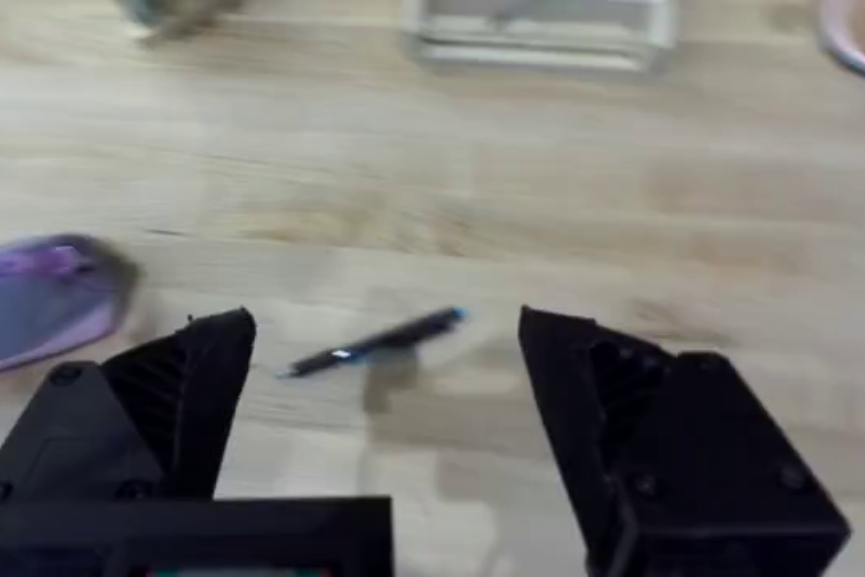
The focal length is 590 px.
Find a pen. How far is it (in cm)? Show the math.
Pixel: (431, 326)
Edges: (283, 378), (464, 314)
Apparent span = √((464 - 283)² + (378 - 314)²) = 192 px
Actual span ≈ 14.1 cm
Depth = focal length × actual span / apparent span = 590 × 14.1 / 192 = 43.3 cm
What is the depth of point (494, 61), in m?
0.451
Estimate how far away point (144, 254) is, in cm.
45.8
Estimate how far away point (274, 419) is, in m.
0.428
